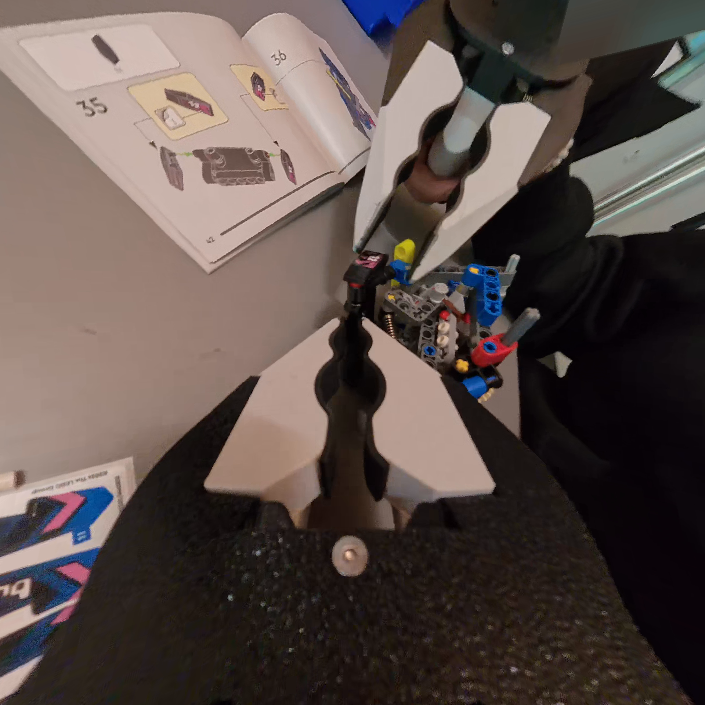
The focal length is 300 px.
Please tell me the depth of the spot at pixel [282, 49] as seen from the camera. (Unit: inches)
7.6 inches.
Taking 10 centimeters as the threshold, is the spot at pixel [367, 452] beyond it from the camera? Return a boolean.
False
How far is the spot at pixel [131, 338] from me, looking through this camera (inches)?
4.2 inches.
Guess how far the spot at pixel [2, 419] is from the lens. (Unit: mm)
82 millimeters.
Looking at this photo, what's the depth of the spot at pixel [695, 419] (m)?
0.210 meters.
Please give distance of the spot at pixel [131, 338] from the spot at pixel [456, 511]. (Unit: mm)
118 millimeters.
